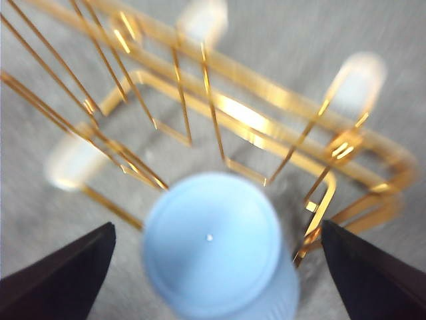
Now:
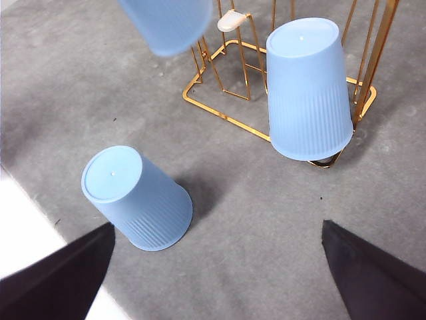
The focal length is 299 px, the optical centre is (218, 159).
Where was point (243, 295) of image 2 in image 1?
out of view
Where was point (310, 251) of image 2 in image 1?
out of view
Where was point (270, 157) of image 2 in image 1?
hidden
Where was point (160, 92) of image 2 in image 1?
[28, 163]
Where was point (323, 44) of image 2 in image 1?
[247, 286]
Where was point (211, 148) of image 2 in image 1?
hidden
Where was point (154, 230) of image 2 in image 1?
out of view
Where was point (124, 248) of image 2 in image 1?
out of view
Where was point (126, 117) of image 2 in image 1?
out of view
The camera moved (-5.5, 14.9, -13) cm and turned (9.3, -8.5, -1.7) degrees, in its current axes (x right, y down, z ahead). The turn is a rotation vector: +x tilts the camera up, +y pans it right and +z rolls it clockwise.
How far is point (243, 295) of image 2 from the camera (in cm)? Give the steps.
In image 1: out of view, so can't triangulate
Depth ≈ 28.9 cm
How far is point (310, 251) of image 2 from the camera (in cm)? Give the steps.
In image 1: out of view, so can't triangulate
Depth ≈ 29.6 cm
